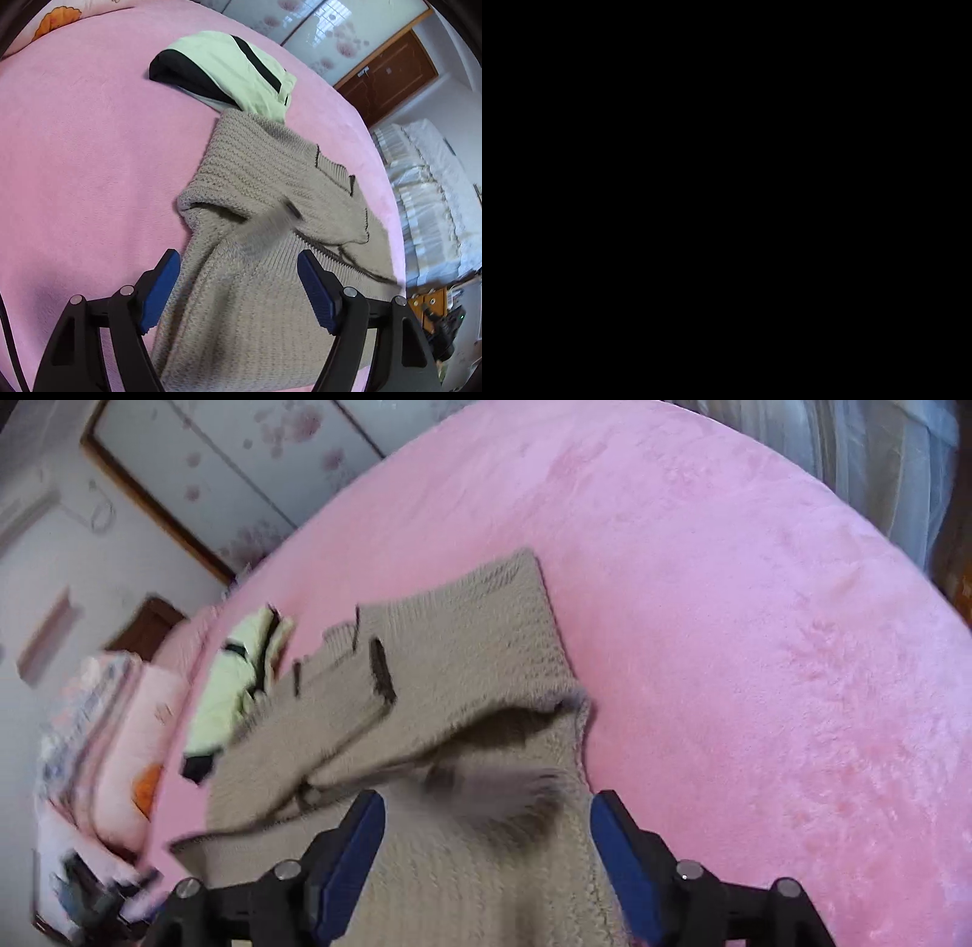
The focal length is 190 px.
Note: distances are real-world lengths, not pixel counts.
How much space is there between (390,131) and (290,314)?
2.074 m

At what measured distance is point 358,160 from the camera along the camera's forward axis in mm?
581

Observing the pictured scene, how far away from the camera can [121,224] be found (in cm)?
13.9

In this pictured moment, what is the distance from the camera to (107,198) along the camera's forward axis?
14.1 centimetres

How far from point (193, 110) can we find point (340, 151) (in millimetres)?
438

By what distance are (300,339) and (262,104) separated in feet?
1.138

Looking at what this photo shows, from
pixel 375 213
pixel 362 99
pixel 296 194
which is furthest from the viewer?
pixel 362 99

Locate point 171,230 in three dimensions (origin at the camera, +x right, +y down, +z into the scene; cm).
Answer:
(-6.3, 3.0, 16.4)

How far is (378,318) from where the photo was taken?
0.173ft

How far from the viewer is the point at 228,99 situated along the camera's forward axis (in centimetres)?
29.0

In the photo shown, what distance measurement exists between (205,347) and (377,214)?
574 millimetres

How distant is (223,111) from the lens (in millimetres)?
281

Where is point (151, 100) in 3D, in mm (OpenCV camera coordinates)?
(-121, -132, 220)

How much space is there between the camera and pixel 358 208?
0.382m

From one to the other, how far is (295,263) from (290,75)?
0.450 m

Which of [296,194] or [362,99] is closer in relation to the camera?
[296,194]

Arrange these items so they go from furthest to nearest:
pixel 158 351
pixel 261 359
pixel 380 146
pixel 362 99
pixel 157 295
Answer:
pixel 362 99
pixel 380 146
pixel 261 359
pixel 158 351
pixel 157 295

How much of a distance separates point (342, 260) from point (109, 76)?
0.476 metres

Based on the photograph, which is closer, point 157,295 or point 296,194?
point 157,295

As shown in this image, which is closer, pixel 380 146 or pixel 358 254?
pixel 358 254

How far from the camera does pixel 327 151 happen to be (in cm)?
44.1

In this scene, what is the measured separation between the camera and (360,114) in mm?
2352

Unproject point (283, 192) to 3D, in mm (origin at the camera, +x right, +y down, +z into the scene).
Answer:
(58, -5, 257)
